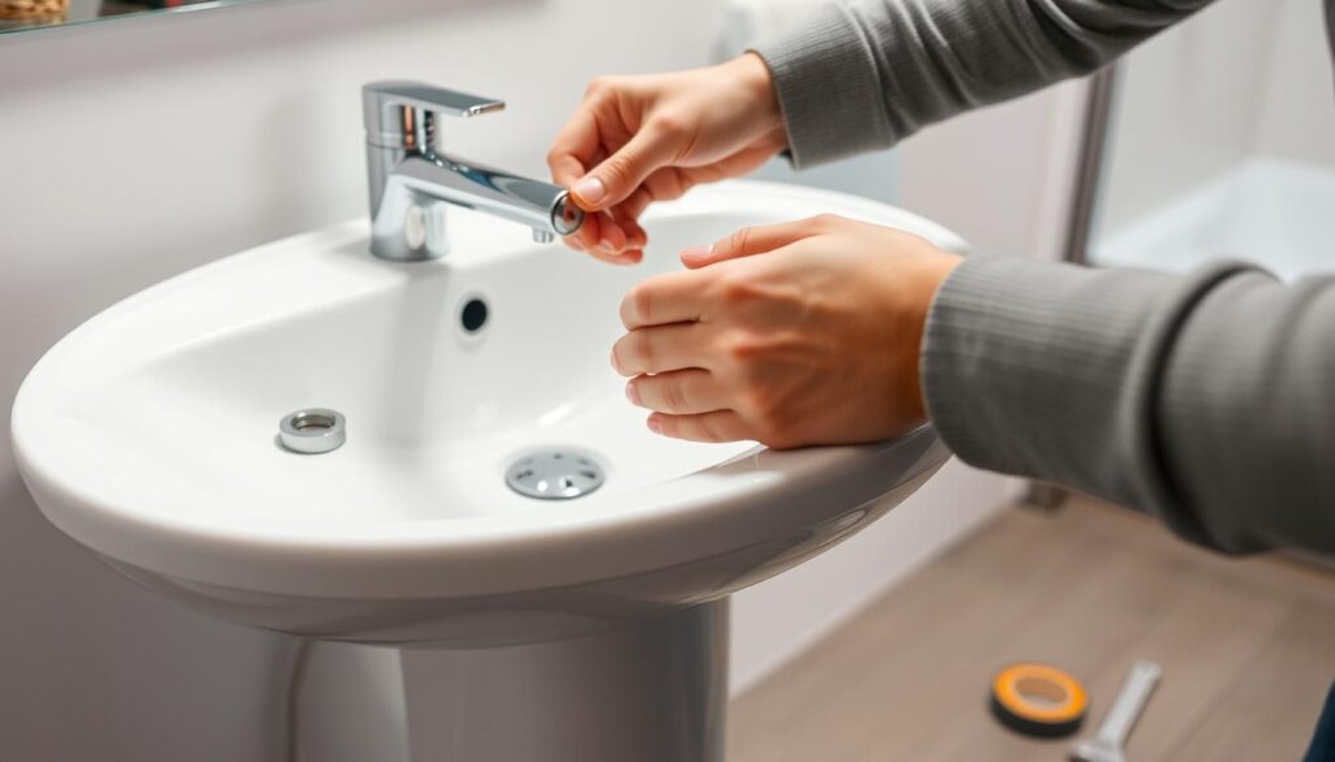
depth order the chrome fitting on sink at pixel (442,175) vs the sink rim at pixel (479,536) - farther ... chrome fitting on sink
